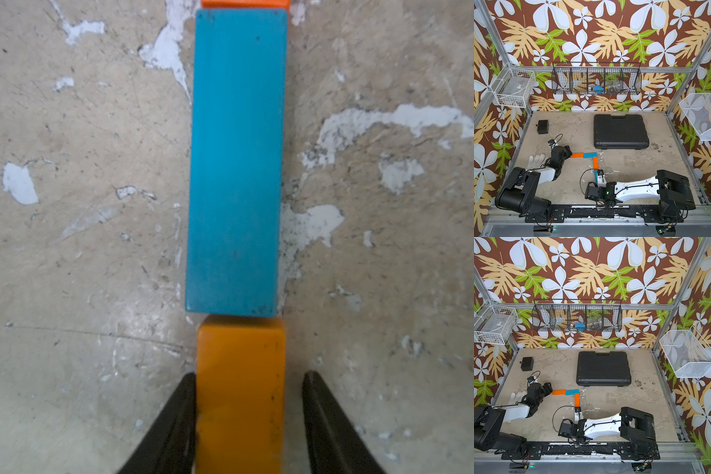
What's the spacing between the jaw tips and the bright orange flat rectangular bar at (241, 391)?
13 millimetres
